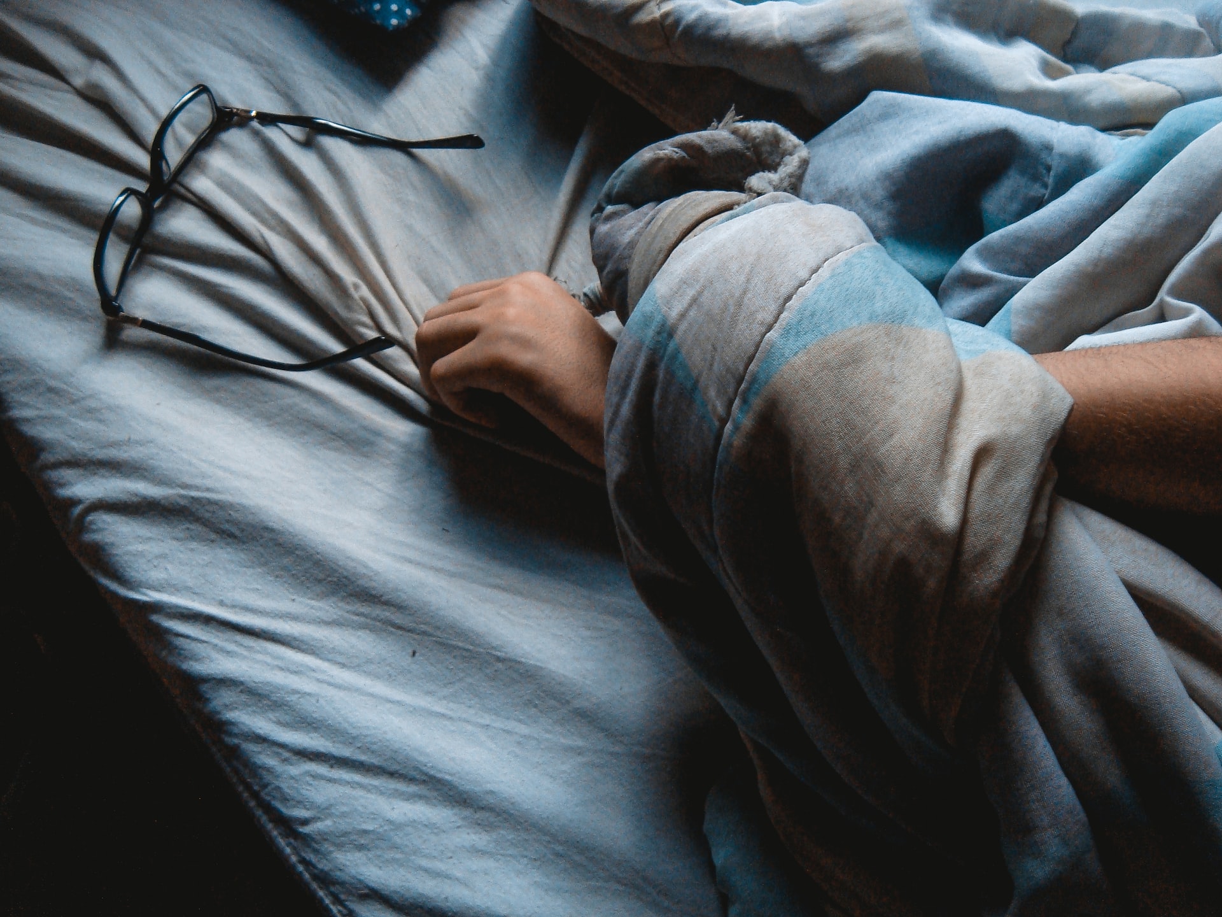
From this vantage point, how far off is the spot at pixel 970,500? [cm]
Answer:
The range from the camera to the spot at pixel 970,500 is 25.8 centimetres.
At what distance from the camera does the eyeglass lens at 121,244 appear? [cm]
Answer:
In camera coordinates, the eyeglass lens at 121,244 has a depth of 40.8 centimetres.
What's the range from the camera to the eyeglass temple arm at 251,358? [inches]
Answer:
Along the camera's viewing axis, the eyeglass temple arm at 251,358 is 15.6 inches out.
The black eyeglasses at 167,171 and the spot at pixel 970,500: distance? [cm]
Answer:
The Euclidean distance from the black eyeglasses at 167,171 to the spot at pixel 970,500 measures 37.0 centimetres.
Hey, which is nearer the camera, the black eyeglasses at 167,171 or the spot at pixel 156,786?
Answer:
Of the black eyeglasses at 167,171 and the spot at pixel 156,786, the lower depth value goes to the black eyeglasses at 167,171.
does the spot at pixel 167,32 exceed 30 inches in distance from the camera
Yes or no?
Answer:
no
